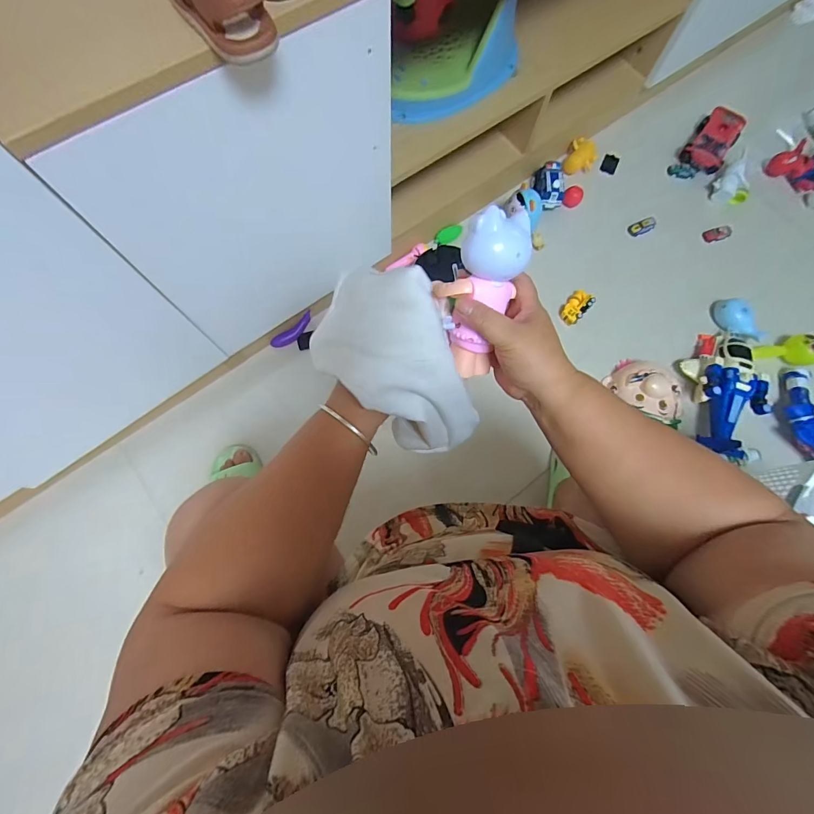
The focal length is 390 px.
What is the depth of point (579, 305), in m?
0.908
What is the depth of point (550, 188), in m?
0.942
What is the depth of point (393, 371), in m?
0.299
